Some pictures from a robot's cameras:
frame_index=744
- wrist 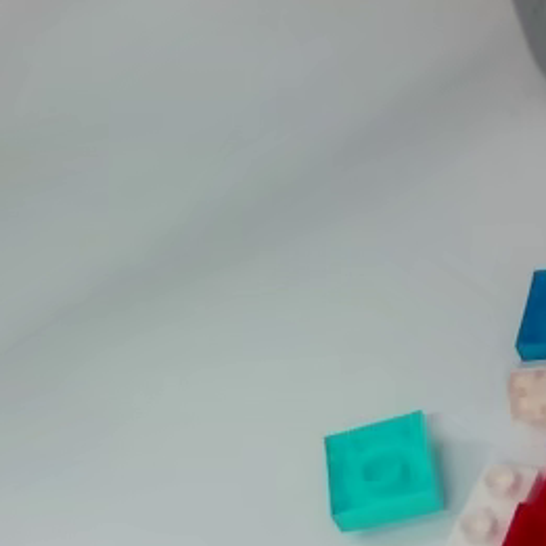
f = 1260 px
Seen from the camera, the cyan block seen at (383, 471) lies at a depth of 38.0 centimeters.
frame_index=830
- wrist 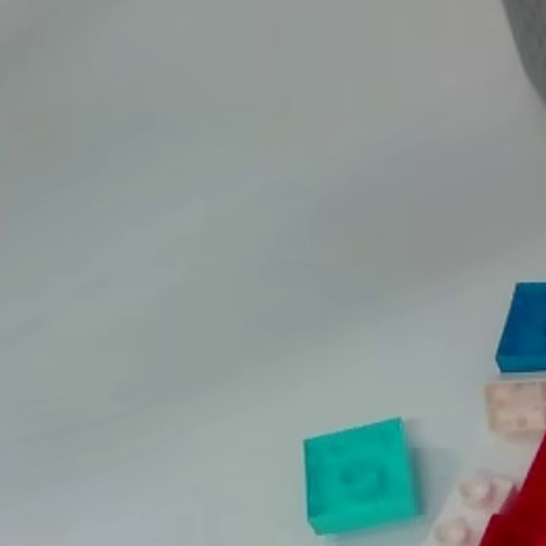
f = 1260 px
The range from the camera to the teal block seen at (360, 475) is 38.4 centimeters.
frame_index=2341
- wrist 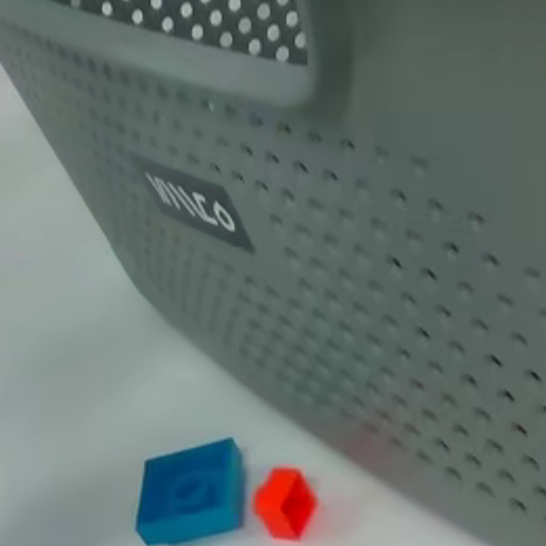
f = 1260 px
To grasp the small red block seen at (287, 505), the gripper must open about 1.8 centimeters.
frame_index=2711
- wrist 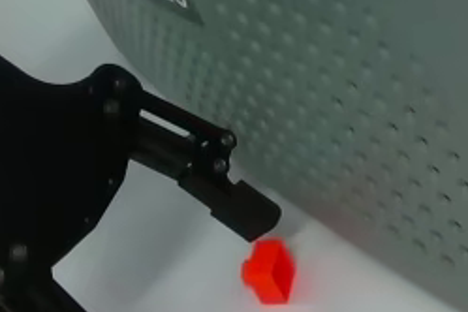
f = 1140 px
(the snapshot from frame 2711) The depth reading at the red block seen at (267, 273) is 37.2 centimeters.
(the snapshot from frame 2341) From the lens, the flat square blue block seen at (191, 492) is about 39.7 centimeters away.
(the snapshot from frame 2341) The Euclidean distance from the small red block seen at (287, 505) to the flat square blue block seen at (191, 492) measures 3.7 centimeters.
